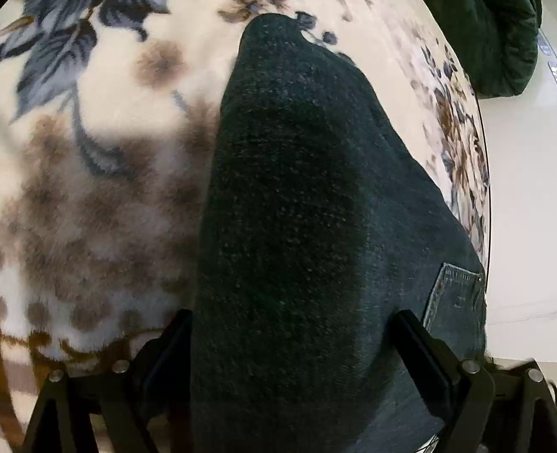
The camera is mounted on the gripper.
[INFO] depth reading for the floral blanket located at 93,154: 0.078 meters
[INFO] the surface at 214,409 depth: 0.068 meters
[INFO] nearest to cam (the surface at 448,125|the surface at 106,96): the surface at 106,96
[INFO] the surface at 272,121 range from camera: 0.086 meters
